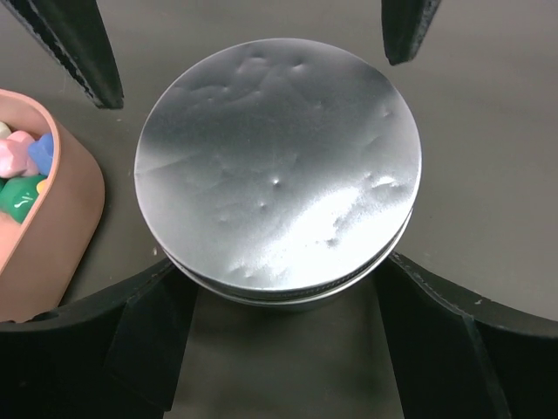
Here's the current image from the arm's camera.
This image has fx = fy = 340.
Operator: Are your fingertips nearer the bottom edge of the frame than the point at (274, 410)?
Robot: No.
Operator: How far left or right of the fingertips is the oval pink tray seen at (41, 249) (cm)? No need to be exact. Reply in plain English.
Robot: To be in line with the oval pink tray seen at (41, 249), the fingertips should slide 9 centimetres to the left.
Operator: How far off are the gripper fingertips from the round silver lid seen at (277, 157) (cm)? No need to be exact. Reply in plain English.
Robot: The distance from the fingertips to the round silver lid seen at (277, 157) is 6 centimetres.
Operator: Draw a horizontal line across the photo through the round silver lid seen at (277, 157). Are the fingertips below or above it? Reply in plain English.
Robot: In the photo, the fingertips are below the round silver lid seen at (277, 157).
